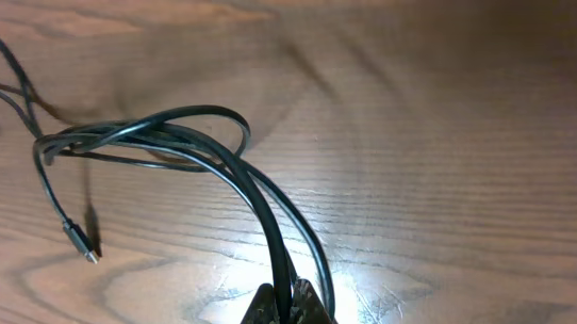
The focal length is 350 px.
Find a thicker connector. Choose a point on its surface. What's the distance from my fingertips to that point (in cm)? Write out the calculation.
Where the fingertips would meet: at (276, 317), depth ≈ 9.5 cm
Thicker connector: at (78, 236), depth ≈ 29.5 cm
Ahead = object depth − fingertip depth = 29.5 − 9.5 = 20.0 cm
Right of the fingertips ≈ -17.1 cm
Down from the fingertips ≈ 0.4 cm
Distance = √(ahead² + right² + down²) = √(20.0² + (-17.1)² + 0.4²) = 26.3 cm
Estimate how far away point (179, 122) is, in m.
0.260
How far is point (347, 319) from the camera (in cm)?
24.7
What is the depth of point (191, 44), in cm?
24.9
